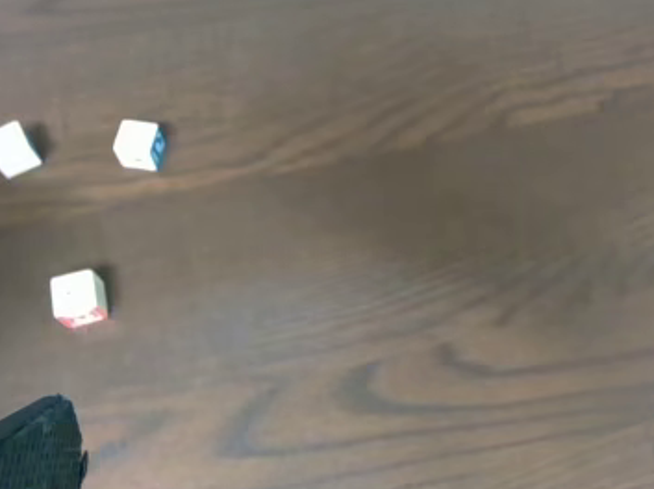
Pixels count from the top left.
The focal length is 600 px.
> Is the block located at (76,288) most distant from the left or right edge of the photo?
right
> If the goal is to get the block located at (76,288) nearer the photo's vertical midline, should I tap its right or left side?
left
> Which side should I shove the cube located at (138,147) from, left or right, so it slides out of the frame across the more distant side edge?
left
